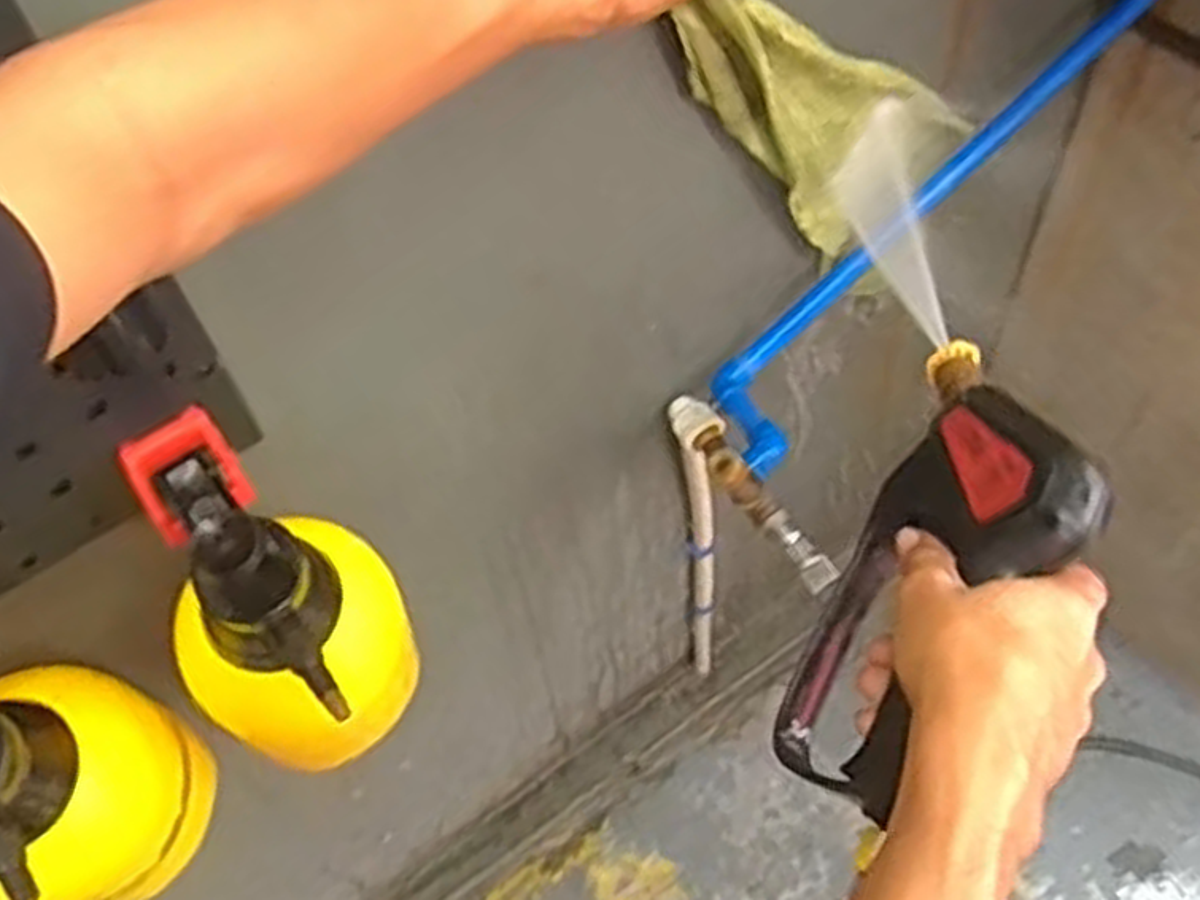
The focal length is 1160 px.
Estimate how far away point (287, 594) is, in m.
0.604
